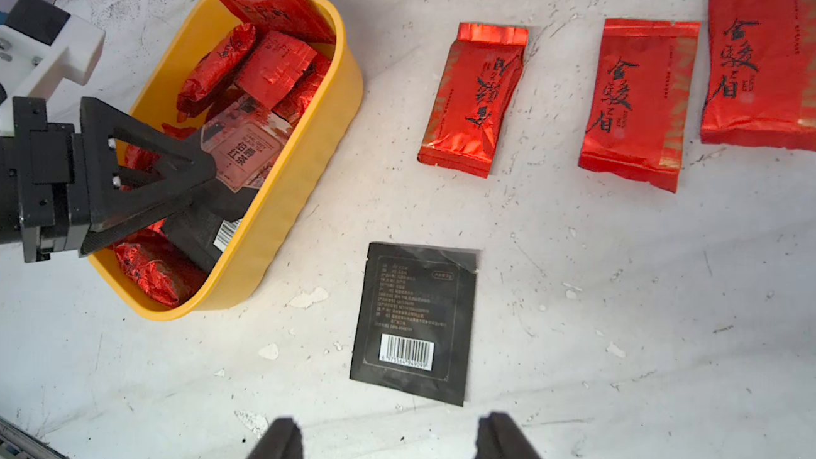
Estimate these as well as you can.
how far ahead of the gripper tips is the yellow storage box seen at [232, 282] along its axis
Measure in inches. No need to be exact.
7
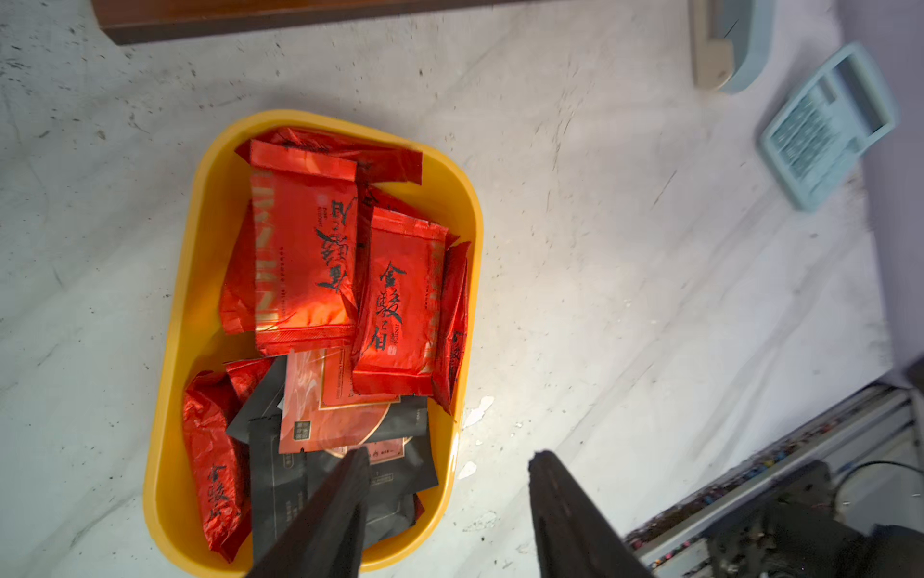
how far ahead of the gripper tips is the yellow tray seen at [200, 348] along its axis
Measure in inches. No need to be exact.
3
